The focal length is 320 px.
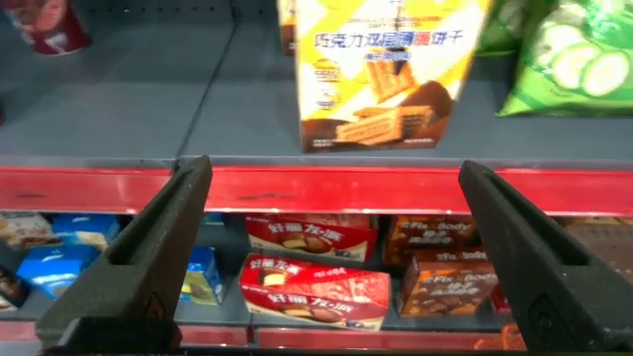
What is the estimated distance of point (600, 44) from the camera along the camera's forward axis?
277mm

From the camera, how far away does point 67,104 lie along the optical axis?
0.327m

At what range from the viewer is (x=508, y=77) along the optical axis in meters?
0.355

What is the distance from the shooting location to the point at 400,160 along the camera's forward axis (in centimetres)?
27.0

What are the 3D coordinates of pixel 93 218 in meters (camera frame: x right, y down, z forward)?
(-0.390, 0.071, 0.567)

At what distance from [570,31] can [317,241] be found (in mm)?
483

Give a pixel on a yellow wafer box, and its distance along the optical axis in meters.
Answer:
(381, 68), 0.216 meters

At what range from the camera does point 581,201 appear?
28.3 centimetres

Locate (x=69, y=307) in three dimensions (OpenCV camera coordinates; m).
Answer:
(-0.049, 0.026, 0.064)

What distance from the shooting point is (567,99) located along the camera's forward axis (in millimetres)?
292

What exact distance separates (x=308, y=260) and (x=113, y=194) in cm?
45.6

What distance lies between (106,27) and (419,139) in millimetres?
456

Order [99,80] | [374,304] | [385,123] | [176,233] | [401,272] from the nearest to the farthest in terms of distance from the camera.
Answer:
1. [176,233]
2. [385,123]
3. [99,80]
4. [374,304]
5. [401,272]

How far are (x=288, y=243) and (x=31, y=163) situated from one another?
0.446m

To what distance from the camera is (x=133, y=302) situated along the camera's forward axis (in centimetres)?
6.6

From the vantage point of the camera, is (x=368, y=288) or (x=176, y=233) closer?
(x=176, y=233)

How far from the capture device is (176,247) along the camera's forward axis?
0.290 feet

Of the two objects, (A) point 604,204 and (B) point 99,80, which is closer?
(A) point 604,204
